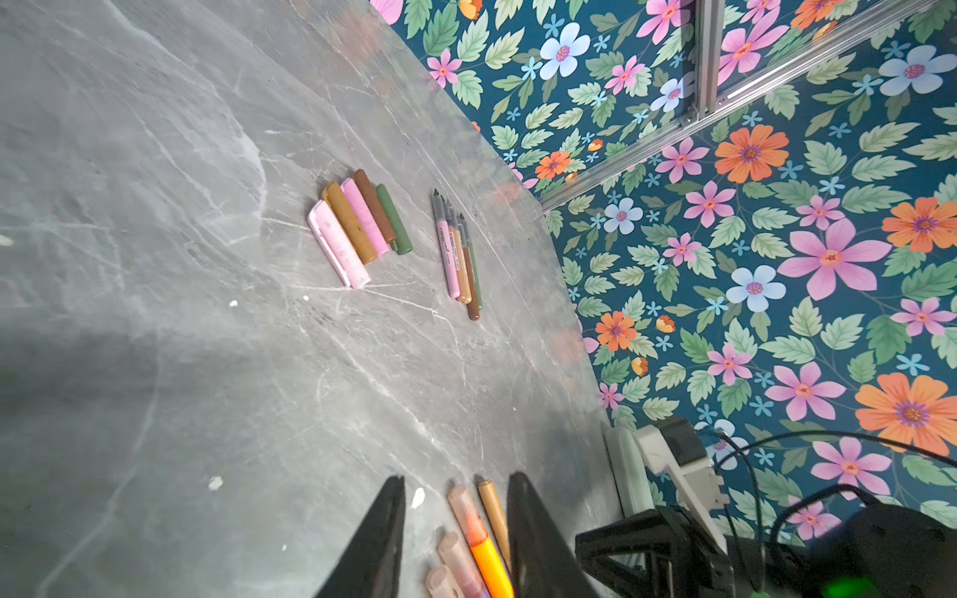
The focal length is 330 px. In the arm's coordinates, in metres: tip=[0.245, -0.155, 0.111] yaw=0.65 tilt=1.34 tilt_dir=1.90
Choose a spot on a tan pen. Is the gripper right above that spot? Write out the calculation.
Tan pen: at (486, 489)
Spot straight below the gripper: (260, 537)
Gap right in the picture ≈ 0.163 m
Gap up in the picture ≈ 0.044 m
Picture right, in the arm's axes = (cos(yaw), sin(yaw)) = (cos(0.65), sin(0.65)) = (0.796, 0.605)
Picture up, in the arm's axes = (-sin(yaw), cos(yaw)) = (-0.605, 0.796)
Move = gap right * picture right + gap up * picture up = 0.163 * (0.796, 0.605) + 0.044 * (-0.605, 0.796) = (0.103, 0.134) m
Target = tip + move = (0.245, -0.155) + (0.103, 0.134) = (0.348, -0.021) m
Length of the move = sqrt(0.103^2 + 0.134^2) = 0.169 m
Lined up (within 0.02 m)? 0.169 >= 0.02, so no
